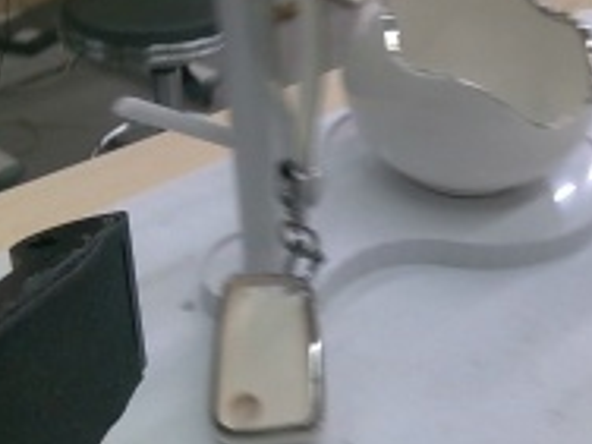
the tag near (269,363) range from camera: 26.9cm
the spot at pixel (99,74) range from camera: 205.0cm
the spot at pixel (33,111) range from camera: 187.8cm
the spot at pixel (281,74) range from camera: 25.0cm
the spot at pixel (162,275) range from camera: 33.1cm
